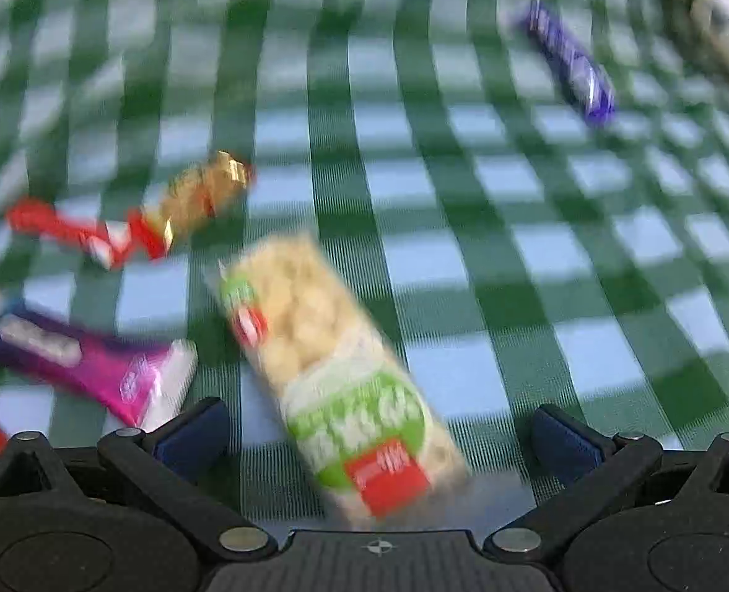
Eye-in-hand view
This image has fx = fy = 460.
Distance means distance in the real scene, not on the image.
How far would I have to move to get from the spot at pixel x=67, y=225 to the spot at pixel x=270, y=520 in a straight line?
About 0.182 m
From where this photo was taken, how far away is the spot at pixel x=384, y=266?
About 0.186 m
Depth of the spot at pixel x=353, y=423 from the viewer?
About 0.113 m
Of the two, the spot at pixel x=67, y=225 and the spot at pixel x=270, y=520, which is closest to the camera?
The spot at pixel x=270, y=520
